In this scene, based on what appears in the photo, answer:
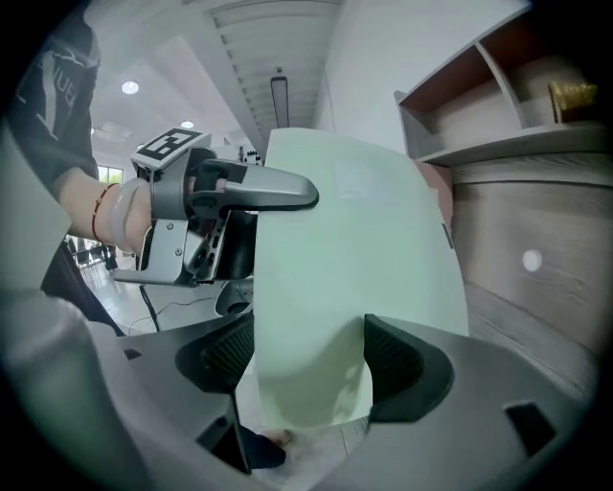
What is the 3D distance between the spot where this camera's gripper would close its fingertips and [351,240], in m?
0.069

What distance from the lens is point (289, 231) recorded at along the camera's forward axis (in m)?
0.103

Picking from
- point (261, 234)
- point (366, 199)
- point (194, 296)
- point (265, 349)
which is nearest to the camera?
point (265, 349)

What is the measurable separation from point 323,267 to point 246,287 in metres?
1.184

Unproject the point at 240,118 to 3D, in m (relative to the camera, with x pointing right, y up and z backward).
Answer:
(-1.104, 2.094, -1.817)

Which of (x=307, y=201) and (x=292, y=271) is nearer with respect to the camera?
(x=292, y=271)

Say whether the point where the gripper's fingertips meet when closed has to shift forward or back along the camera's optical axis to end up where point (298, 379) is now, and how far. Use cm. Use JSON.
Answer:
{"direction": "back", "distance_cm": 3.4}

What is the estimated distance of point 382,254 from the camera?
0.354 feet

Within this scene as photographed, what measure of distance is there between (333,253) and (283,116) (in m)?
2.626

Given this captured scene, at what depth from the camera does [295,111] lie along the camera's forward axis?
2.035m

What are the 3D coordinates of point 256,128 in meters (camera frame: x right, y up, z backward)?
(-1.033, 2.331, -2.363)

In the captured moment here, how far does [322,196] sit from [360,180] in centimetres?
4.4

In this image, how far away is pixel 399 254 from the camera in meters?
0.110

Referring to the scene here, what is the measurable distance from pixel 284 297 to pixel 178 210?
98 millimetres

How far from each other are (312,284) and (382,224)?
3.05 inches

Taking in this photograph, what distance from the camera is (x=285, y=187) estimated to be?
4.28 inches

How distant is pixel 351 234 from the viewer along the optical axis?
10.9 centimetres

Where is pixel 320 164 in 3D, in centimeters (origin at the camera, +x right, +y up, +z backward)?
(1.2, 7.5, -12.5)

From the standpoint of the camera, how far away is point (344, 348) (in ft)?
0.276

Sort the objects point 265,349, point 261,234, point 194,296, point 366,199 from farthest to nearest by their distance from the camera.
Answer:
1. point 194,296
2. point 366,199
3. point 261,234
4. point 265,349

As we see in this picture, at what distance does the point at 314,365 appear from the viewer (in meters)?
0.078

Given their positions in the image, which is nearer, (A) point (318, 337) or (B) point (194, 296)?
(A) point (318, 337)

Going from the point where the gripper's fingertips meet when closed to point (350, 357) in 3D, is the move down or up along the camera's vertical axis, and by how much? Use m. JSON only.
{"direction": "down", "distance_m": 0.023}

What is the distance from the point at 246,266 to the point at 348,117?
134.3 centimetres

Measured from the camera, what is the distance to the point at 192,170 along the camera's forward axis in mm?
92

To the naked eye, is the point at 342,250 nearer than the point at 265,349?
No

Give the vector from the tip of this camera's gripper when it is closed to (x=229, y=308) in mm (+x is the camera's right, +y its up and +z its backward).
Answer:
(-567, -408, -834)
